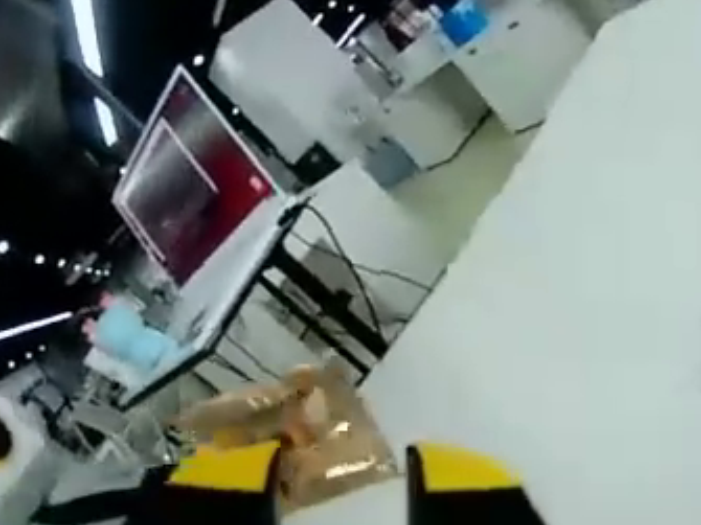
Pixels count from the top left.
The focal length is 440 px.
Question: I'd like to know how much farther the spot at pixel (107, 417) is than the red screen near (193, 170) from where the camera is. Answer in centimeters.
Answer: 190.8 cm

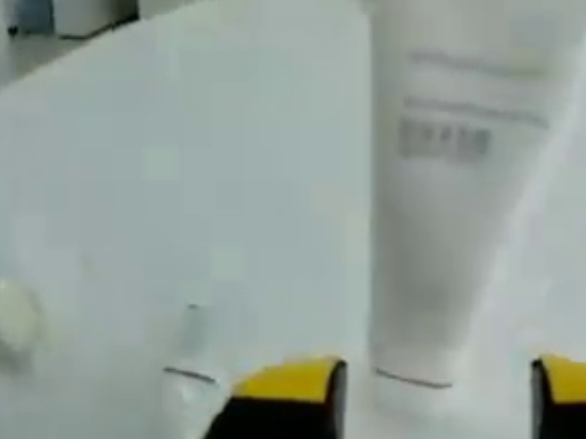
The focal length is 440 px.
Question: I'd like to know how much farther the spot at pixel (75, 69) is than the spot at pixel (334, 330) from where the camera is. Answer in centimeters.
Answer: 32.6 cm

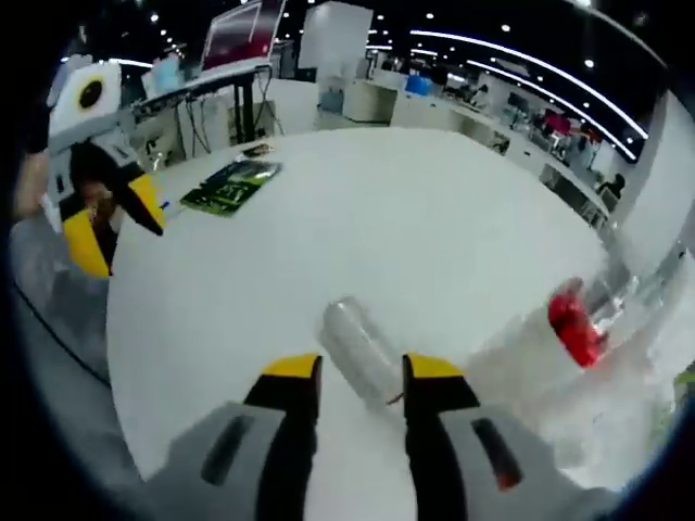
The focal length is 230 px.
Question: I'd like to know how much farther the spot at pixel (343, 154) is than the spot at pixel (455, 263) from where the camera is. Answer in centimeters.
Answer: 16.8 cm

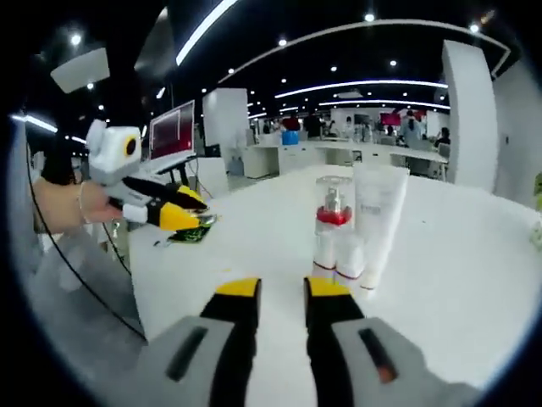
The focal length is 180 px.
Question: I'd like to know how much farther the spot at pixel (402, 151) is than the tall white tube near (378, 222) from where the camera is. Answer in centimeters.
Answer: 189.5 cm

